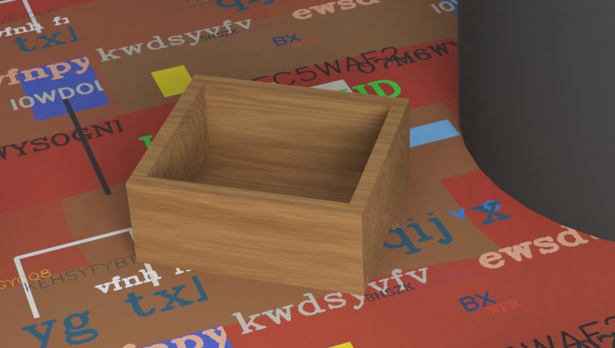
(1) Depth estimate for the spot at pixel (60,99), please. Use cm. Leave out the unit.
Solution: 70.2
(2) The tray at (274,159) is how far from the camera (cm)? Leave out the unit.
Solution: 64.9
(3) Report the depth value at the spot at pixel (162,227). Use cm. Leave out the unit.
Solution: 58.7
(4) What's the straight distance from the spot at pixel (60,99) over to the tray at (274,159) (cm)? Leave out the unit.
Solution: 11.7
